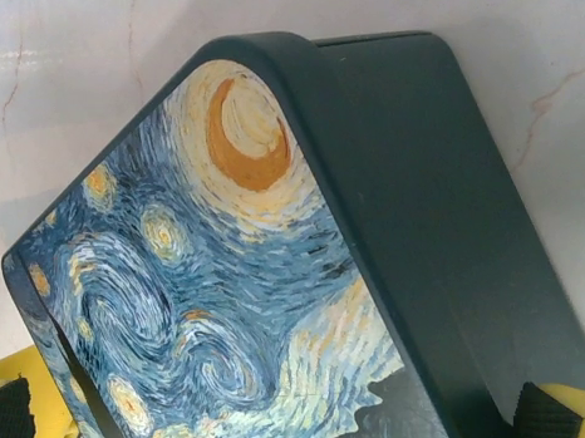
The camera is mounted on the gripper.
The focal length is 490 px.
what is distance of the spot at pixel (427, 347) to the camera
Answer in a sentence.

Along the camera's viewing axis, the spot at pixel (427, 347) is 8.2 cm out.

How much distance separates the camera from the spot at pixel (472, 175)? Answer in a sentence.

The spot at pixel (472, 175) lies at roughly 11.7 cm from the camera.

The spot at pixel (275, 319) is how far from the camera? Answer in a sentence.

From the viewpoint of this photo, the spot at pixel (275, 319) is 9.6 cm away.

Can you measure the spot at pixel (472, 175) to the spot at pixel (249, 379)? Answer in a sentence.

The direct distance between the spot at pixel (472, 175) and the spot at pixel (249, 379) works out to 6.9 cm.

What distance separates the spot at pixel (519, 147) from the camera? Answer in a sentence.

The camera sees the spot at pixel (519, 147) at a depth of 13.2 cm.

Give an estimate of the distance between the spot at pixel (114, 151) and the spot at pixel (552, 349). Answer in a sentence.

The spot at pixel (552, 349) lies at a distance from the spot at pixel (114, 151) of about 11.2 cm.

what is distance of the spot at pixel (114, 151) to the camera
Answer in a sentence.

The range from the camera to the spot at pixel (114, 151) is 11.3 cm.

